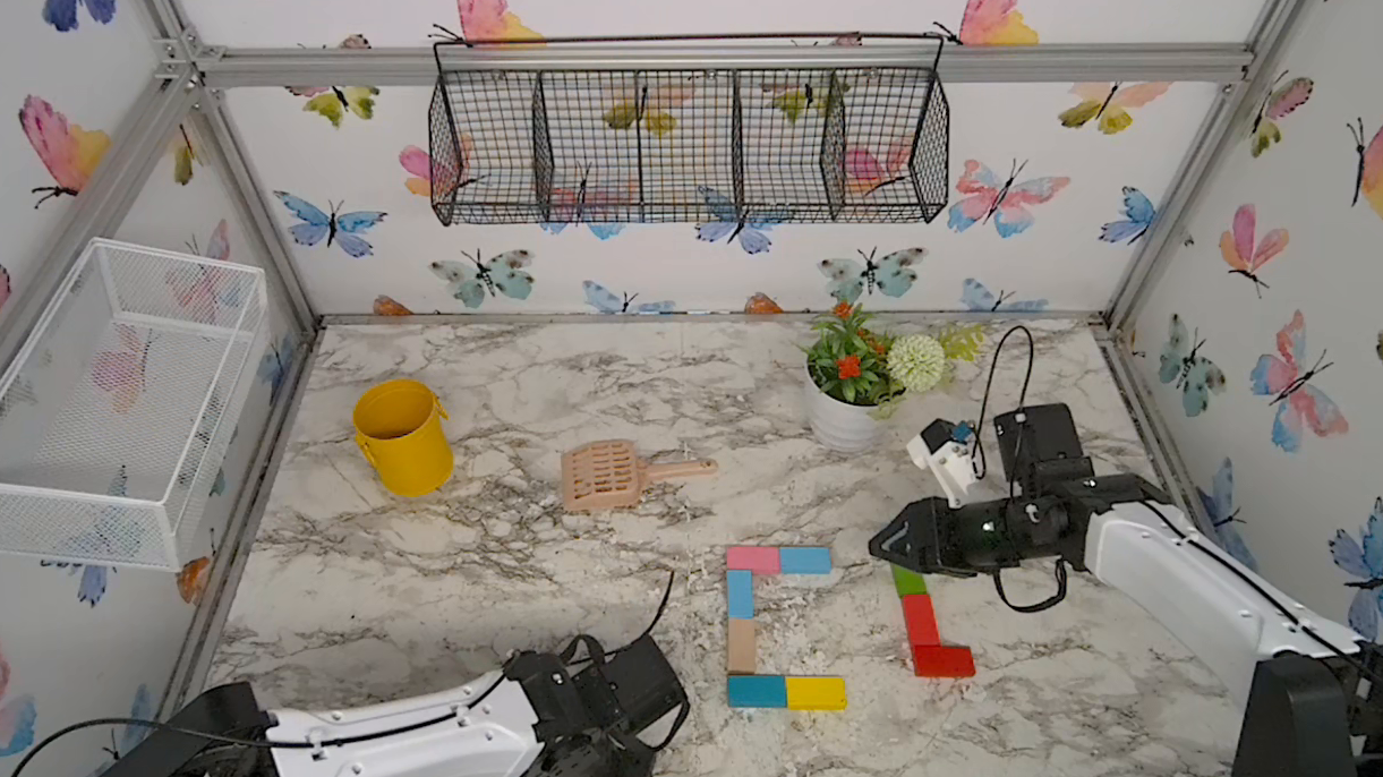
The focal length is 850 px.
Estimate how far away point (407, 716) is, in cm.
52.0
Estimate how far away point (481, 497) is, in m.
1.046
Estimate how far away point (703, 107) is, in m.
0.974
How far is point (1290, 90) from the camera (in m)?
0.927
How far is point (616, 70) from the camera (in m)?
0.942
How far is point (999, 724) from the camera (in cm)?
87.0
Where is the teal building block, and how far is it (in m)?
(754, 690), 0.890 m
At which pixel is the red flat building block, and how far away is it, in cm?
(921, 622), 93.7 cm
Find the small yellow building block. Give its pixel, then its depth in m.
(805, 694), 0.885 m
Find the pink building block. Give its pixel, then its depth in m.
(740, 558), 0.982 m
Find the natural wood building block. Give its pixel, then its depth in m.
(742, 635), 0.925 m
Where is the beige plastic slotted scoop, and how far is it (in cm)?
(609, 474), 104.6 cm
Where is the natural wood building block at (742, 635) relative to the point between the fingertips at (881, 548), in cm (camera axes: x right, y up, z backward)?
-13.8, -10.4, -5.2
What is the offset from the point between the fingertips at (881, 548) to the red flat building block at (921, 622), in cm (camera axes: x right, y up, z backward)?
5.9, -9.2, -6.4
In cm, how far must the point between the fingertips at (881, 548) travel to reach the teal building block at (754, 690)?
19.8
